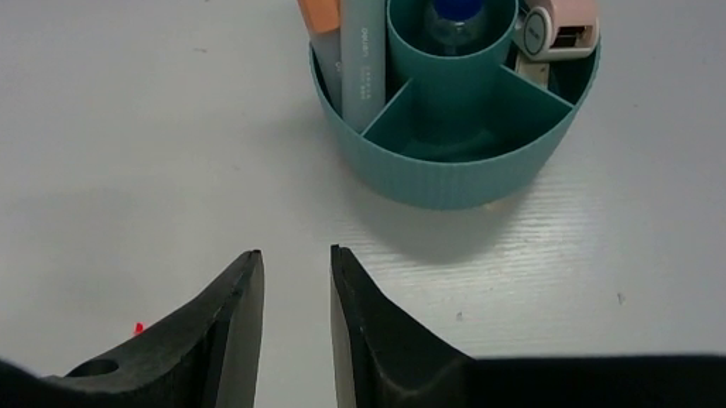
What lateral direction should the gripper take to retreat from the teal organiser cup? left
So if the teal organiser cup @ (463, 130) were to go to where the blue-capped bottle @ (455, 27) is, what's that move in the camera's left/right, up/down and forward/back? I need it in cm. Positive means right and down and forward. [-1.7, -4.4, -5.1]
